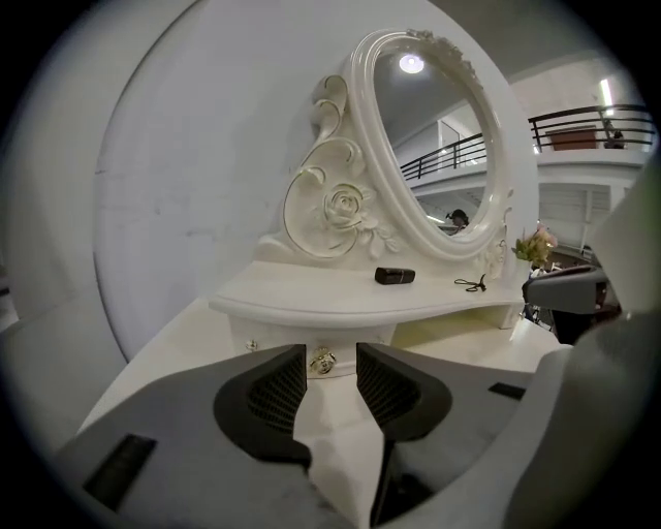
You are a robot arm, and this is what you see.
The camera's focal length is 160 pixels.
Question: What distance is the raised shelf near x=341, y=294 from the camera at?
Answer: 15.3 centimeters

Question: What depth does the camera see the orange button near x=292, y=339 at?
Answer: orange button not visible

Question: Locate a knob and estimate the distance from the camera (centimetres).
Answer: x=321, y=362, 13.3 centimeters

